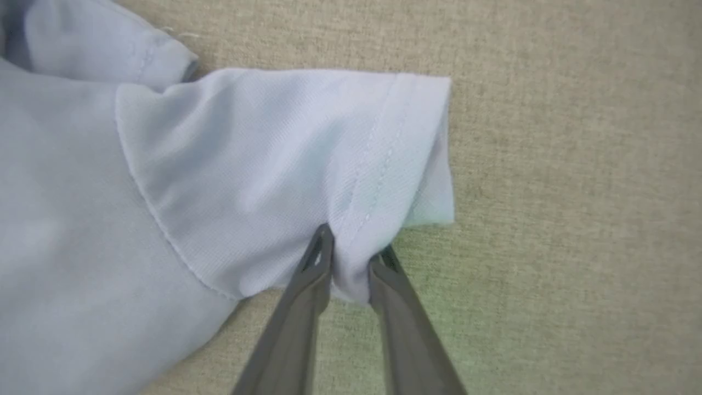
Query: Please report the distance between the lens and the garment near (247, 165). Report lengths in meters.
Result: 0.090 meters.
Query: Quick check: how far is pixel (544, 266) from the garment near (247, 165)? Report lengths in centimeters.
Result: 11.7 centimeters.
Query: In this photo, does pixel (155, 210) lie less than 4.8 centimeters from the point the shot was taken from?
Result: No.
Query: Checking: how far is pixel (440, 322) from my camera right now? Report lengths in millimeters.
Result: 104 millimeters.
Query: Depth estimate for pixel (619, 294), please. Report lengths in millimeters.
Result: 105 millimeters.
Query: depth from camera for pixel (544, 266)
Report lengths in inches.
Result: 4.1 inches.
